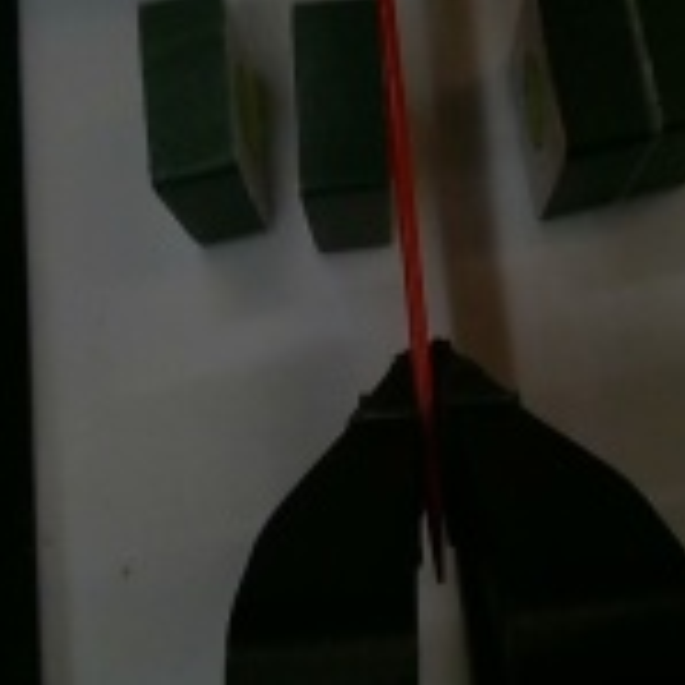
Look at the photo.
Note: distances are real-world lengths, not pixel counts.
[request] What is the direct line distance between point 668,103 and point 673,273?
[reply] 0.041 m
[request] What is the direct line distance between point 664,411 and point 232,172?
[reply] 0.110 m
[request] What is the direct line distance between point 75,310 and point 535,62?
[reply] 0.126 m
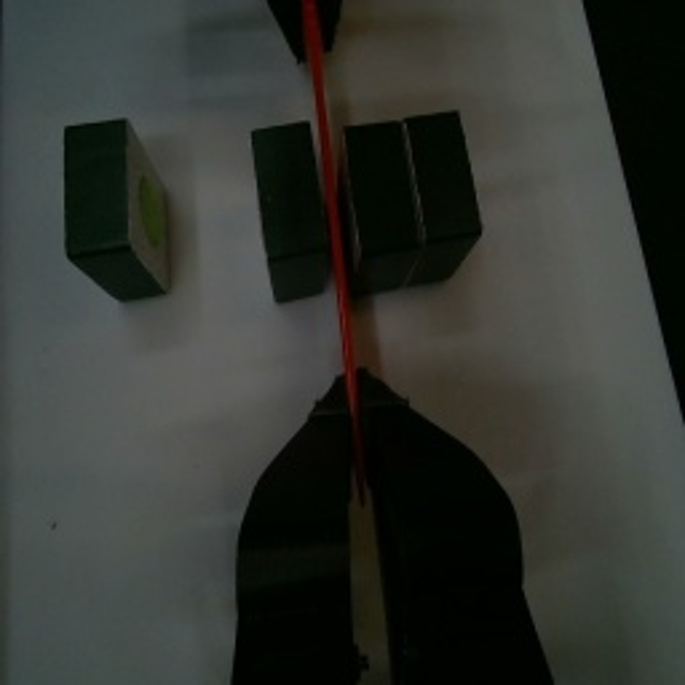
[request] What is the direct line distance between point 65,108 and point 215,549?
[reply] 0.137 m
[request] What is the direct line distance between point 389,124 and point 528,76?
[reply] 0.080 m
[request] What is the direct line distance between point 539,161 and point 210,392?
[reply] 0.140 m
